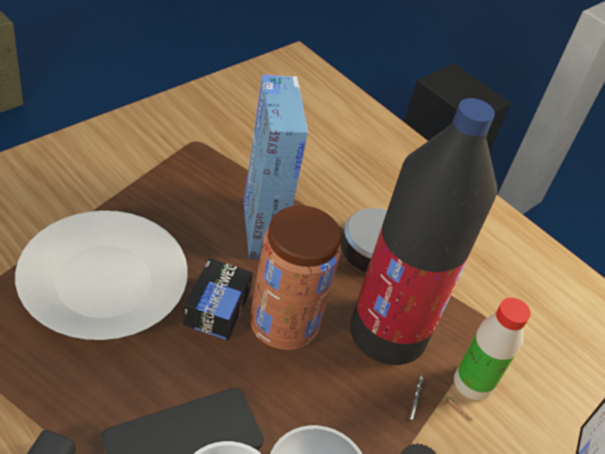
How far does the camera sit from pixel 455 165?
663 mm

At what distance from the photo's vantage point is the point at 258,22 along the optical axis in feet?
9.450

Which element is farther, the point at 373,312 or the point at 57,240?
the point at 57,240

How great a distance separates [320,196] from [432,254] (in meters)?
0.313

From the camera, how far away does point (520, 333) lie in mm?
760

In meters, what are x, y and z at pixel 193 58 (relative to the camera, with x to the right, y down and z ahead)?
(-0.369, -0.570, 2.668)

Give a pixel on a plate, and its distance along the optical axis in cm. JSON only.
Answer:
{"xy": [101, 274], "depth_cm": 86.0}

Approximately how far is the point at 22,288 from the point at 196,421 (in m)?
0.232

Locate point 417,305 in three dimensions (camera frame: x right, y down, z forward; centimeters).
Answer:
(11.2, 7.7, 76.8)

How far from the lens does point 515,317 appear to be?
2.445 ft

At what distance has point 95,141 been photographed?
1.011m

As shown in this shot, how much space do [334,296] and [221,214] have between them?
6.86 inches

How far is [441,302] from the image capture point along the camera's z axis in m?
0.778

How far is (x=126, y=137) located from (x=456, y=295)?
464mm

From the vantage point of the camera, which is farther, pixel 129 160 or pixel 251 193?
pixel 129 160

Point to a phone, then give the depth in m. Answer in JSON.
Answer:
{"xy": [187, 427], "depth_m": 0.747}

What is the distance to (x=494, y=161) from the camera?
2539 mm

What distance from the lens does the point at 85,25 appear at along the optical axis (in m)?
2.702

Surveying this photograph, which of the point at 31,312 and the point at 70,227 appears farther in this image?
the point at 70,227
